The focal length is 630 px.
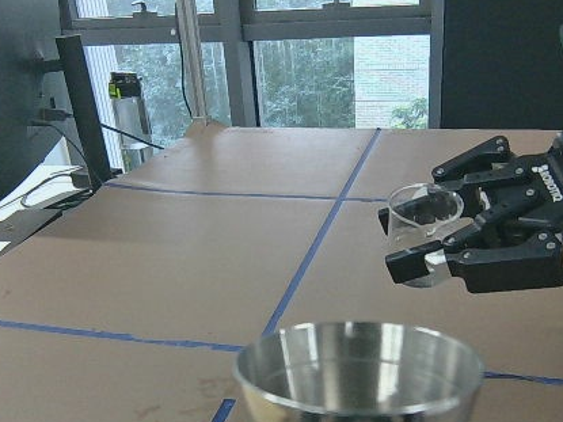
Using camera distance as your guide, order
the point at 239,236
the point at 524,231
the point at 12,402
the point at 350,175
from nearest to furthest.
the point at 524,231, the point at 12,402, the point at 239,236, the point at 350,175

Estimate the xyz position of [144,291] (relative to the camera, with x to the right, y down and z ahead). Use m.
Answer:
(-0.156, 0.091, 0.720)

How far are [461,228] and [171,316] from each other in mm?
376

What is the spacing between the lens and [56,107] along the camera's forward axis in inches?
45.69

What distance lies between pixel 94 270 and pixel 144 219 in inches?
6.29

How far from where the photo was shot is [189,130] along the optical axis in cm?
135.8

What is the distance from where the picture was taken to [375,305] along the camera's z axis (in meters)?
0.650

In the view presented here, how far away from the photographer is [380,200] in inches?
36.47

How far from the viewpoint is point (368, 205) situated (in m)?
0.913

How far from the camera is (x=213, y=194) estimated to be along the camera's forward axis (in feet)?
3.285

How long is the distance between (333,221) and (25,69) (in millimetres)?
556

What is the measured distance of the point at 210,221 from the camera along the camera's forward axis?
895 mm

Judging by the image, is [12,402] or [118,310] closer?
[12,402]

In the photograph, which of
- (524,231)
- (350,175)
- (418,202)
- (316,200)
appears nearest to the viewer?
(524,231)

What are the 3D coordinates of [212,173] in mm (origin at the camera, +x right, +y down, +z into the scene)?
(-119, -65, 1103)

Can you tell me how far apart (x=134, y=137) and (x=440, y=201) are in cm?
100.1

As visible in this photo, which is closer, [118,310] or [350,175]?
[118,310]

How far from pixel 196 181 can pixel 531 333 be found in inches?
24.88

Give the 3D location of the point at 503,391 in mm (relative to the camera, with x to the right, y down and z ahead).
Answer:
(184, 149, 507)

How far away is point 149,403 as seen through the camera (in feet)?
1.738

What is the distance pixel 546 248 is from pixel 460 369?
0.288 feet

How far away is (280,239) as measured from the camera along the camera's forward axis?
2.704ft

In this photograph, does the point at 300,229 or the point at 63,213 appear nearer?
the point at 300,229
